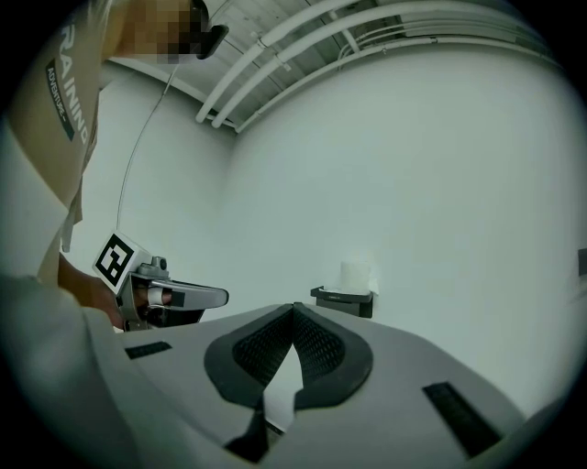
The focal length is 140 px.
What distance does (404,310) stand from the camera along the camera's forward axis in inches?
12.47

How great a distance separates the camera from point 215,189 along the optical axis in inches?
45.97

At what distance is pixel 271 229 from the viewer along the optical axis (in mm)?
702

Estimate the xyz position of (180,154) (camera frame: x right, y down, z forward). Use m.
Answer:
(-0.990, -0.691, 0.905)

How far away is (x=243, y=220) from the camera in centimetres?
87.4

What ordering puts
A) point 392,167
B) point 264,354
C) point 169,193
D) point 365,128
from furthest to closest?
point 169,193, point 365,128, point 392,167, point 264,354

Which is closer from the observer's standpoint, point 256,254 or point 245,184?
point 256,254

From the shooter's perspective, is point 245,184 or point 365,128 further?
point 245,184

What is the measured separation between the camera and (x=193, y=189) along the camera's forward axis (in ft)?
3.266

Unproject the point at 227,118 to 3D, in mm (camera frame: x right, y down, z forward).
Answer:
(-709, -1234, 1147)

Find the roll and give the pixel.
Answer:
(355, 273)

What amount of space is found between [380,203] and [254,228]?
2.094 feet

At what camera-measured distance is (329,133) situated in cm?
59.7

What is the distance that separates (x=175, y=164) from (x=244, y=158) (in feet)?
1.961

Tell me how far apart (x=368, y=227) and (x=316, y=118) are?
27.86 inches

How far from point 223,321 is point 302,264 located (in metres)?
0.497

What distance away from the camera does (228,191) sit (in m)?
1.105

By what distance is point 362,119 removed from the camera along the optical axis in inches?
19.66
